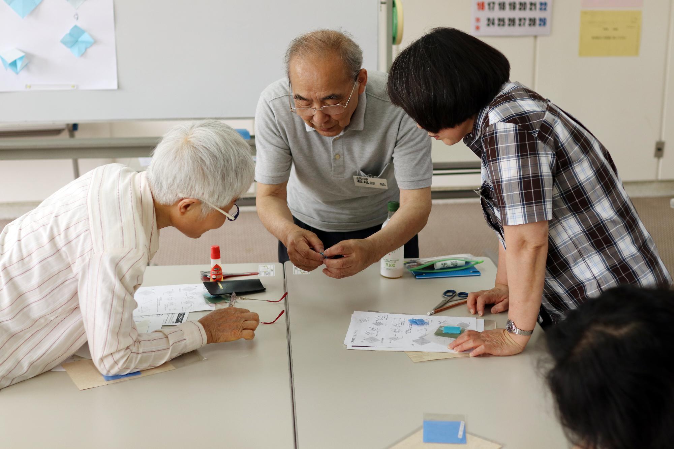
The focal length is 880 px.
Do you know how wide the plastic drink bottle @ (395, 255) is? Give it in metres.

0.049 metres wide.

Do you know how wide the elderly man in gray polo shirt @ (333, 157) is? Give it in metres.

0.419 metres wide.

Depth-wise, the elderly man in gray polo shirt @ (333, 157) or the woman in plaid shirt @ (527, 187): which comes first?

The closer one is the woman in plaid shirt.

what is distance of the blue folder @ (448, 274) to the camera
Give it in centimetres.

Approximately 199.3 centimetres.

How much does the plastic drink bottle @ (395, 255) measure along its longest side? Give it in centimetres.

I'd guess 17.4 centimetres.

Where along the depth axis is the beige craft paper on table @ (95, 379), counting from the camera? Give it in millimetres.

Depth: 1545 millimetres.

